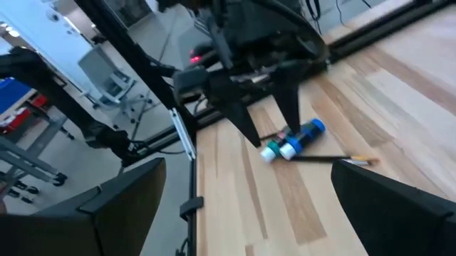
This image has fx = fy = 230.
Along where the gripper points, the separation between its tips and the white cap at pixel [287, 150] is 12.5 inches.
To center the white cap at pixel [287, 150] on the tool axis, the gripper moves 4.2 inches to the right and 5.7 inches down.
